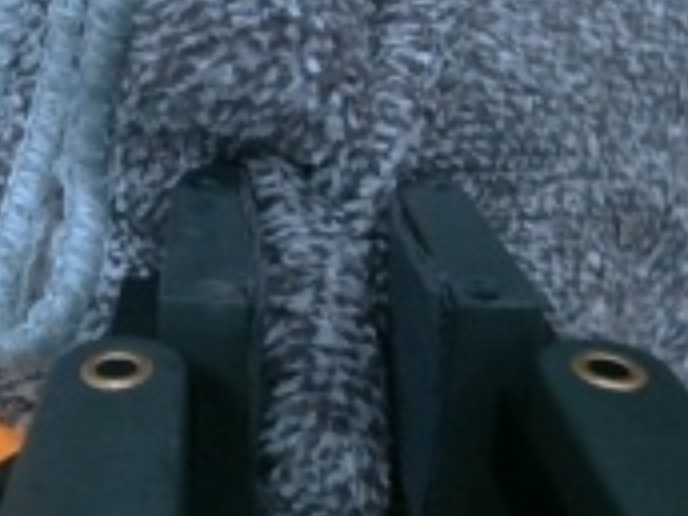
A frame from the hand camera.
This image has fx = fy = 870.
Input: Estimate the distance that separates the grey knitted terry cloth at <510, 38> and the surface at <158, 386>.
Output: approx. 7 centimeters
Input: Is the surface at <150, 326> less than 20 centimeters out from the lens? Return a boolean.
Output: true
Input: What's the length of the vector from the surface at <530, 62> to the surface at <202, 6>?
Output: approx. 4 centimeters
Input: Judging by depth only, is the surface at <158, 386> nearer to the viewer than the grey knitted terry cloth at <510, 38>? Return a boolean.
Output: true
Input: how far apart the surface at <150, 326> and the surface at <86, 178>
Output: approx. 2 centimeters
